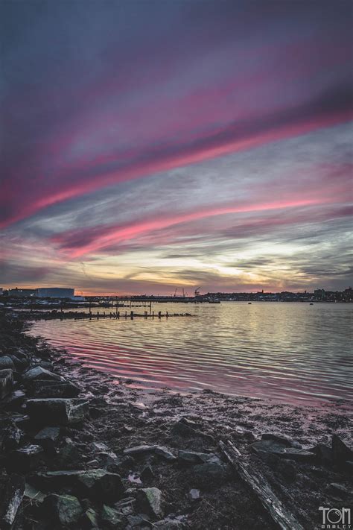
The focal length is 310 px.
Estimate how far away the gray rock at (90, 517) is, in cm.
441.0
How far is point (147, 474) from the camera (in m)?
6.039
